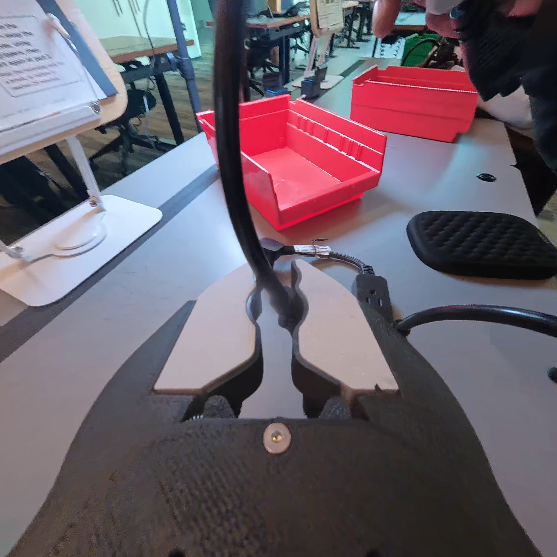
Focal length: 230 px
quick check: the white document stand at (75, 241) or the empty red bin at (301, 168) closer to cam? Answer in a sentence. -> Comparing the white document stand at (75, 241) with the empty red bin at (301, 168), the nearer to the camera is the white document stand.
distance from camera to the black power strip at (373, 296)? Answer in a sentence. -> The range from the camera to the black power strip at (373, 296) is 10.6 inches.
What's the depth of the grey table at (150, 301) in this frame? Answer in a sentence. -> The camera's distance to the grey table at (150, 301) comes out to 11.9 inches.
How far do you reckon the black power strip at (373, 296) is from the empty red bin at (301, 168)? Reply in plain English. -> Straight-line distance, the black power strip at (373, 296) to the empty red bin at (301, 168): 14.2 inches.
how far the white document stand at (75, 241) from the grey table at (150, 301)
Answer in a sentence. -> The straight-line distance between the white document stand at (75, 241) and the grey table at (150, 301) is 7.2 inches.
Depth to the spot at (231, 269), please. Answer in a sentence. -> The camera is separated from the spot at (231, 269) by 13.2 inches.
